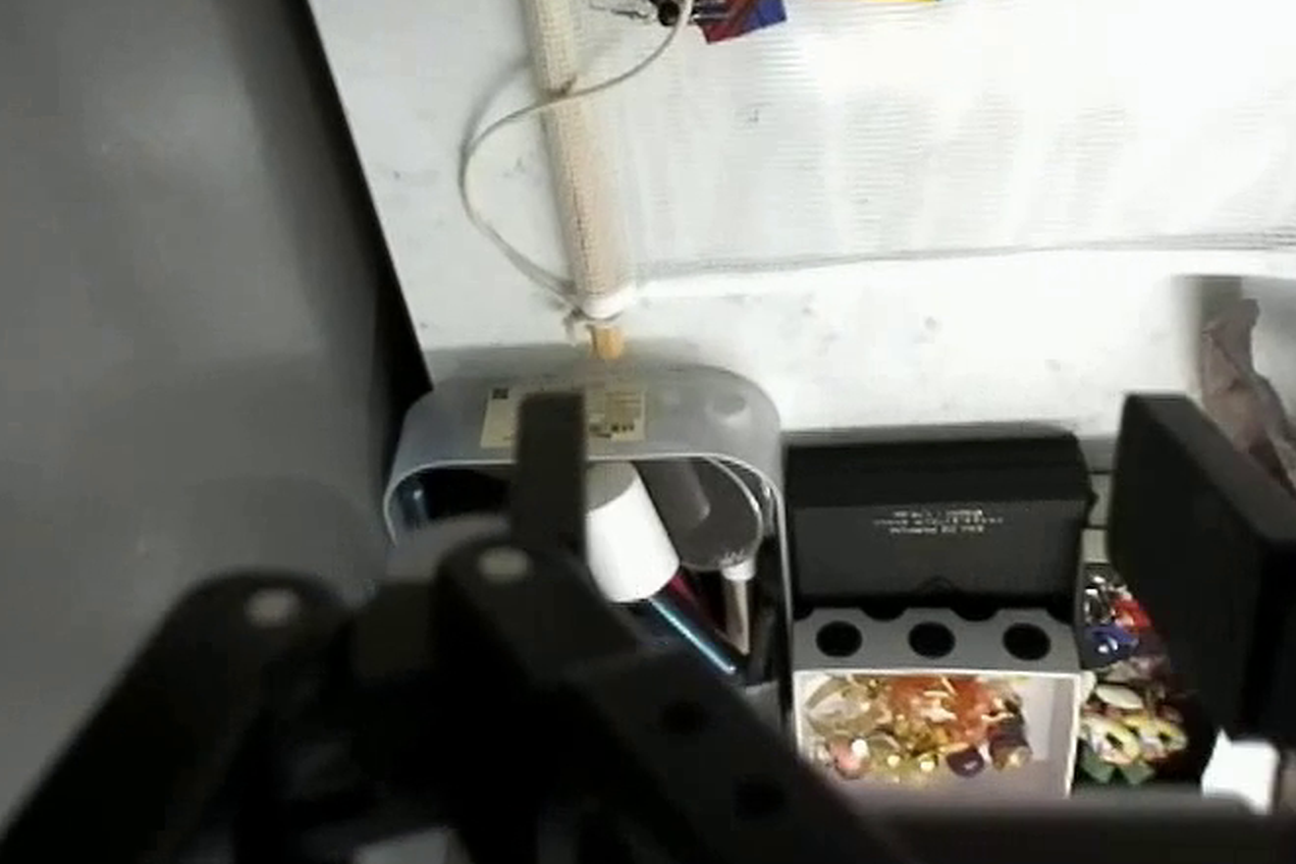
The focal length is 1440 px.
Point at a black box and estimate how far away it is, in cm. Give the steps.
Location: (935, 521)
Endpoints: (790, 526), (1082, 526)
Apparent span = 1082 - 790 = 292 px
Actual span ≈ 11.1 cm
Depth = focal length * actual span / apparent span = 1440 * 11.1 / 292 = 54.7 cm
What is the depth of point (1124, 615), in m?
0.56
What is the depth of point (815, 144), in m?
0.50
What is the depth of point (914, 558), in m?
0.57
